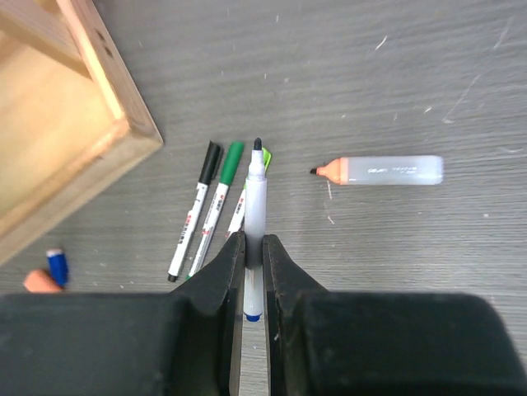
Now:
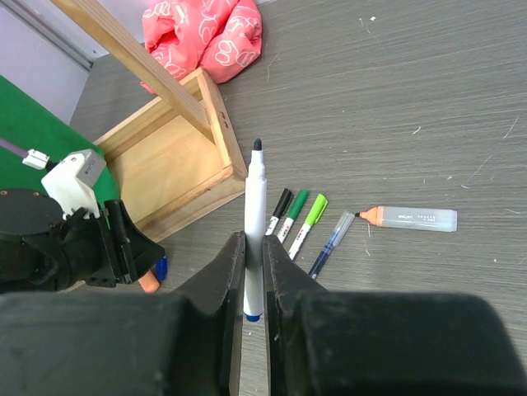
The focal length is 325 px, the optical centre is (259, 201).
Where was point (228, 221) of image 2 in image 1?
[139, 194]
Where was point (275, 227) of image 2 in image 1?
[204, 197]
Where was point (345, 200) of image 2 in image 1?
[294, 150]
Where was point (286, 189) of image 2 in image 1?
[211, 142]
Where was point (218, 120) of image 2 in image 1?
[93, 45]
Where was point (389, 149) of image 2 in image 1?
[347, 73]
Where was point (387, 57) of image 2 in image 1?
out of view
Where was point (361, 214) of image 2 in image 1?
[319, 171]
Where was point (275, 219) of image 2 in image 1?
[203, 188]
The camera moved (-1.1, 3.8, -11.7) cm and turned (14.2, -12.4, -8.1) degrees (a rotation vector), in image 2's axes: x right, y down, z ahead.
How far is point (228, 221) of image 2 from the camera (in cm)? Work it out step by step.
Match in image 1: (139, 194)
Lens distortion: small
With the camera's turn undone = (139, 194) rotated by (-14.2, 12.4, 8.1) degrees = (209, 262)
Parallax in y = 262 - 221 = 41 px
Pixels from centre = 262 - 201 = 61 px
Depth = (focal length * move down - pixels from centre * move ahead) / parallax = (325 * 3.8 - 61 * (-11.7)) / 41 = (1235 - (-713.7)) / 41 = 1948.7 / 41 = 47.5 cm
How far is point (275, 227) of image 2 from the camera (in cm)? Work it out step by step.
Match in image 1: (204, 197)
Lens distortion: small
With the camera's turn undone = (204, 197) rotated by (-14.2, 12.4, 8.1) degrees = (270, 276)
Parallax in y = 276 - 227 = 49 px
Pixels from centre = 276 - 201 = 75 px
Depth = (focal length * move down - pixels from centre * move ahead) / parallax = (325 * 3.8 - 75 * (-11.7)) / 49 = (1235 - (-877.5)) / 49 = 2112.5 / 49 = 43.1 cm
